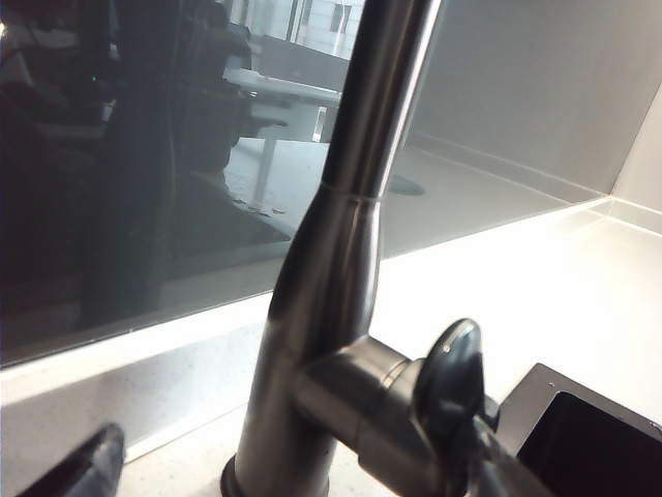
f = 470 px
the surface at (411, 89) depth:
153 millimeters
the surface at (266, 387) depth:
183 millimeters
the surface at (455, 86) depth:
370 millimeters
